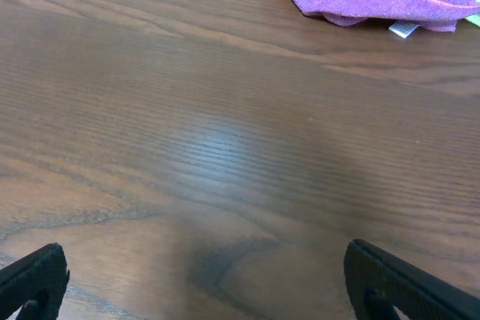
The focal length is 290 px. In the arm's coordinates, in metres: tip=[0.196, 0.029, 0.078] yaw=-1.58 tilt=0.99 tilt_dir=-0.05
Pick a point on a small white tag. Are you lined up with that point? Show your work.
Small white tag: at (402, 28)
Going straight down, the gripper lands at: (189, 297)
Gap right in the picture ~ 0.231 m
Gap up in the picture ~ 0.271 m
Picture right, in the arm's axes = (cos(yaw), sin(yaw)) = (cos(-1.58), sin(-1.58)) = (-0.009, -1.000)
Picture up, in the arm's axes = (-sin(yaw), cos(yaw)) = (1.000, -0.009)
Move = gap right * picture right + gap up * picture up = 0.231 * (-0.009, -1.000) + 0.271 * (1.000, -0.009) = (0.269, -0.233) m
New position = tip + move = (0.196, 0.029) + (0.269, -0.233) = (0.465, -0.204) m
Distance to move = sqrt(0.269**2 + (-0.233)**2) = 0.356 m
Lined up (within 0.02 m)? 0.356 >= 0.02, so no
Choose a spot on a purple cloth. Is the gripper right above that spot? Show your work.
Purple cloth: at (436, 14)
Going straight down, the gripper lands at: (189, 297)
Gap right in the picture ~ 0.235 m
Gap up in the picture ~ 0.248 m
Picture right, in the arm's axes = (cos(yaw), sin(yaw)) = (cos(-1.58), sin(-1.58)) = (-0.009, -1.000)
Picture up, in the arm's axes = (-sin(yaw), cos(yaw)) = (1.000, -0.009)
Move = gap right * picture right + gap up * picture up = 0.235 * (-0.009, -1.000) + 0.248 * (1.000, -0.009) = (0.246, -0.237) m
New position = tip + move = (0.196, 0.029) + (0.246, -0.237) = (0.442, -0.208) m
Distance to move = sqrt(0.246**2 + (-0.237)**2) = 0.342 m
Lined up (within 0.02 m)? 0.342 >= 0.02, so no
